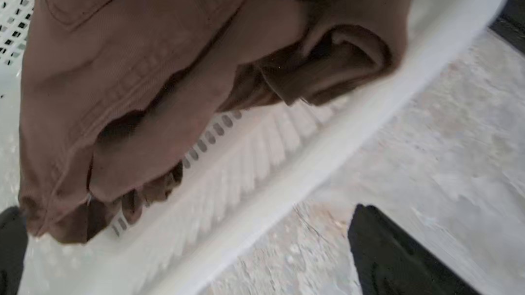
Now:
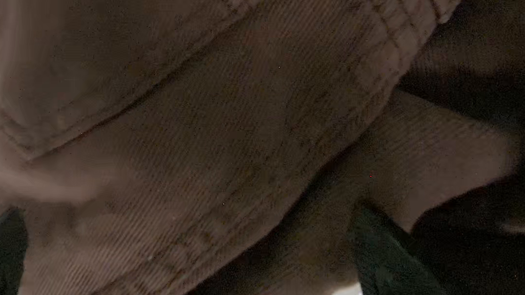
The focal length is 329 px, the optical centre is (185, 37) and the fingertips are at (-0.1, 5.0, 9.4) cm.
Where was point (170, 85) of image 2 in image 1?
out of view
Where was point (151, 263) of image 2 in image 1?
[130, 72]
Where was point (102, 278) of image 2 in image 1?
[107, 88]
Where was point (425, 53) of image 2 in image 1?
out of view
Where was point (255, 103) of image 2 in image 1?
out of view
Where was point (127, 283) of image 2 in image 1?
[117, 85]
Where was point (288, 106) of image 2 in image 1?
out of view
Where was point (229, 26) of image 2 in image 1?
out of view
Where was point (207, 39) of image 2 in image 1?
out of view
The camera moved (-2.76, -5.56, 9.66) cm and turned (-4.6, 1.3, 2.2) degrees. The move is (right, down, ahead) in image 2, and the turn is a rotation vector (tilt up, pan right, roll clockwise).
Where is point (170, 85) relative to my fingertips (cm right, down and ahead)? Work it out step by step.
Same point in image 1: out of view, so can't triangulate
Estimated depth ~ 9.5 cm
Right of the camera = (x - centre x) * depth / focal length = (170 - 185) * 9.5 / 329 = -0.4 cm
Down from the camera = (y - centre y) * depth / focal length = (85 - 37) * 9.5 / 329 = 1.4 cm
Offset = (right, down, depth) - fingertips = (-0.4, 1.4, 9.5) - (-0.1, 5.0, 9.4) = (-0.3, -3.6, 0.1) cm
Between the fingers? no
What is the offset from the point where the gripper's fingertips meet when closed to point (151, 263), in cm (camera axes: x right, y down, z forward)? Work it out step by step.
Same point in image 1: (130, 72)
Lens distortion: small
Without the rotation = (130, 72) rotated by (4.6, -1.3, -2.2) degrees = (124, 48)
Parallax in y = 48 - 263 = -215 px
Pixels from centre = 48 - 37 = 11 px
Depth = (focal length * move down - pixels from centre * move ahead) / parallax = (329 * (-5.56) - 11 * 9.66) / (-215) = (-1829.24 - 106.26) / (-215) = -1935.5 / (-215) = 9.0 cm
Right of the camera ~ -1.0 cm
Down from the camera ~ 5.8 cm
Offset = (right, down, depth) - fingertips = (-1.0, 5.8, 9.0) - (-0.1, 5.0, 9.4) = (-0.9, 0.8, -0.4) cm
Between the fingers? yes
